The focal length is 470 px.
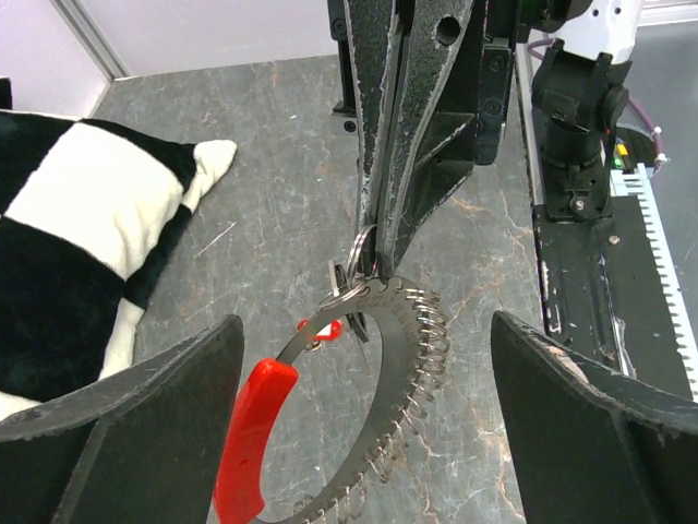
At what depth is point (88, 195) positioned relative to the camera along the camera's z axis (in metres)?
0.505

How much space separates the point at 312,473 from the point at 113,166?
0.388 meters

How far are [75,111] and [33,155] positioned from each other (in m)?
0.395

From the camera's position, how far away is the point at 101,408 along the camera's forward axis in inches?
3.15

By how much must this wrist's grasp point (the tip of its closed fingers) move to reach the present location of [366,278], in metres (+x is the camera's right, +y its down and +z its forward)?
(0.001, -0.014, 0.006)

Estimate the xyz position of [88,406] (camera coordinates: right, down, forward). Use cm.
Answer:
(-4.4, 2.5, 8.1)

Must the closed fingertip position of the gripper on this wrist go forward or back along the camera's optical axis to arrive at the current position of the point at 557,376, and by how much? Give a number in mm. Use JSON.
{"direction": "back", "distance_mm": 56}

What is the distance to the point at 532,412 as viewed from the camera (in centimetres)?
10.8

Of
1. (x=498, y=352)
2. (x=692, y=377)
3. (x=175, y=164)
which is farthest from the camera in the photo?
(x=175, y=164)

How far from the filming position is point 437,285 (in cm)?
50.9

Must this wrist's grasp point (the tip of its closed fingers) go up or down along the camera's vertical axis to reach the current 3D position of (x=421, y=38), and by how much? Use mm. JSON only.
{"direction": "up", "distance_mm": 91}

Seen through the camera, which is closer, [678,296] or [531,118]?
[678,296]

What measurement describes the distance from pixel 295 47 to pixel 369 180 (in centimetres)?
76.5

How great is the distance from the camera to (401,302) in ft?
0.534

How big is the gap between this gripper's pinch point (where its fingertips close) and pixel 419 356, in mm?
36

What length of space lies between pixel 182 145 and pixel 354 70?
0.538 m

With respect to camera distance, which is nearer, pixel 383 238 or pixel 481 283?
pixel 383 238

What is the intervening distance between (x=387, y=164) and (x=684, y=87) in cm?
63.4

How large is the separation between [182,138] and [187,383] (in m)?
0.709

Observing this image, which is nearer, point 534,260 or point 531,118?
point 534,260

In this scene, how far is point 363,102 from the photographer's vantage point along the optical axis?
15.7 cm

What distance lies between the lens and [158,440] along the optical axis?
91mm

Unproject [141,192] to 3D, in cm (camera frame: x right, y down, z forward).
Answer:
(-23.6, -7.9, 54.7)

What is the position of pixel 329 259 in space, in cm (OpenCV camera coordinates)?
(-2.2, -0.3, 55.8)

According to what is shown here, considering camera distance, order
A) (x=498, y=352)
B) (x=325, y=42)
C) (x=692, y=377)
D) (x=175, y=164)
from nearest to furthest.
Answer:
(x=498, y=352) < (x=692, y=377) < (x=175, y=164) < (x=325, y=42)

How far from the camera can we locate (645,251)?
1.555ft

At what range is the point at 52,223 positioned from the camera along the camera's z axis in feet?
1.561
